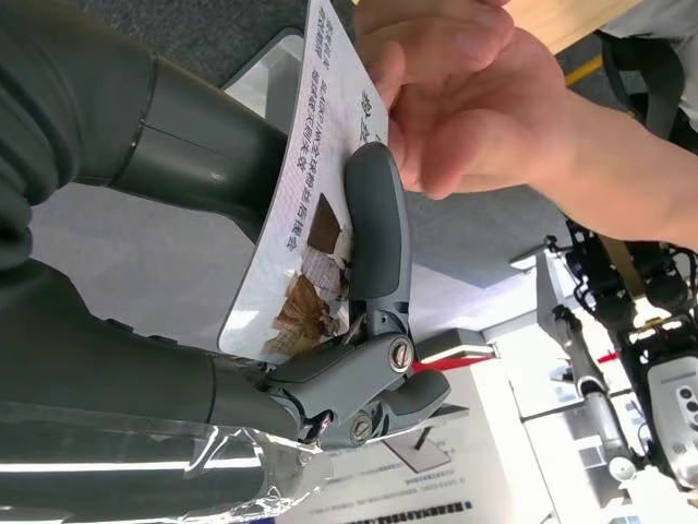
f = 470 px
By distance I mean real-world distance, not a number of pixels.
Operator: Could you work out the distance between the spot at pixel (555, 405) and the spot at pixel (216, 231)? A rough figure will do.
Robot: 398 cm.
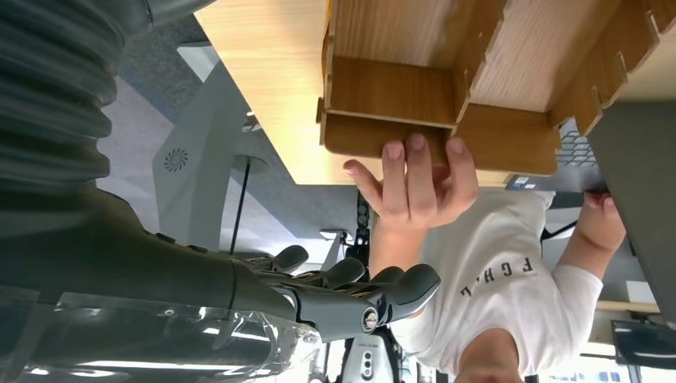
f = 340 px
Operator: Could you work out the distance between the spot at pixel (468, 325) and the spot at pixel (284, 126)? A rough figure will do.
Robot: 62 cm.
